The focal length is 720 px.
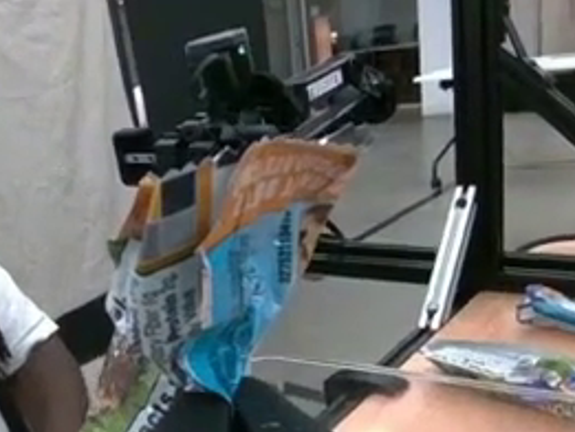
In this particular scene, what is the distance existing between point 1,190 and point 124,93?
2.088 ft

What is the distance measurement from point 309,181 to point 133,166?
2.205 ft

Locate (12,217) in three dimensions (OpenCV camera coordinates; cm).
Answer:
(-90.9, -0.1, 227.2)

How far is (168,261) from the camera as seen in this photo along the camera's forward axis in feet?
0.33

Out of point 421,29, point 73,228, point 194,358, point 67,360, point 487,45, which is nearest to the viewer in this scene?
point 194,358

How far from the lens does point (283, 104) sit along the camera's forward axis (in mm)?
816

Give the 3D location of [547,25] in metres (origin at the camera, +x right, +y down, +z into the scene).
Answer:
(1.487, -1.104, 4.670)

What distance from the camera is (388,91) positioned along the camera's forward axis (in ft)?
3.36

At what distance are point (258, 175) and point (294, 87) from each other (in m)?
0.76

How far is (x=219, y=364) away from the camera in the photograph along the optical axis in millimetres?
101

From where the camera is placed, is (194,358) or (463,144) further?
(463,144)

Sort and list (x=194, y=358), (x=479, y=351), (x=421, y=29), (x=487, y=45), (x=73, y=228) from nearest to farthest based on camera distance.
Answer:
1. (x=194, y=358)
2. (x=479, y=351)
3. (x=487, y=45)
4. (x=73, y=228)
5. (x=421, y=29)

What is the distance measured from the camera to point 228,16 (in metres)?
2.84

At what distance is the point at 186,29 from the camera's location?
8.765ft

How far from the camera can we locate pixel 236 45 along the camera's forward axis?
2.469 ft

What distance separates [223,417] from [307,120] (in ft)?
2.76

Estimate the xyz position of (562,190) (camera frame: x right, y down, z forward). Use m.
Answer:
(1.204, -0.101, 3.503)

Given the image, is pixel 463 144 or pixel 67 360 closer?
pixel 463 144

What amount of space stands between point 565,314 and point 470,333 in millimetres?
76

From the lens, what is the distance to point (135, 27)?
97.56 inches

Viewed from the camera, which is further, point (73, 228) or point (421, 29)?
point (421, 29)

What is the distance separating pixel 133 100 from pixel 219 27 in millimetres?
448

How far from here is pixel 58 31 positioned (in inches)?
94.37
